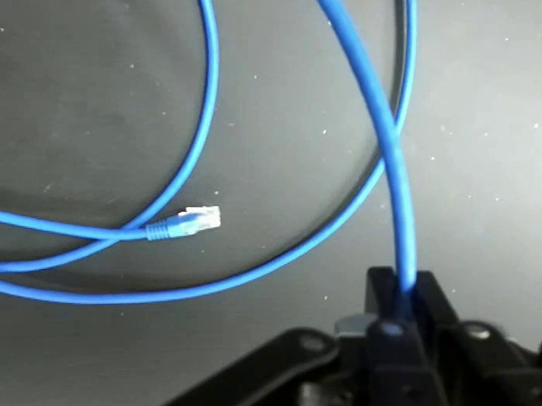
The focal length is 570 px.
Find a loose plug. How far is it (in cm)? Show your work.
Location: (186, 222)
Edges: (144, 232), (219, 214)
Size in the image = √((219 - 144)² + (232 - 214)²) = 77 px
Physical size ≈ 4.4 cm
Distance from the camera = focal length × physical size / size in the image = 570 × 4.4 / 77 = 32.6 cm
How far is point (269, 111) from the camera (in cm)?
32.6
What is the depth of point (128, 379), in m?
0.35
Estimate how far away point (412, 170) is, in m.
0.35
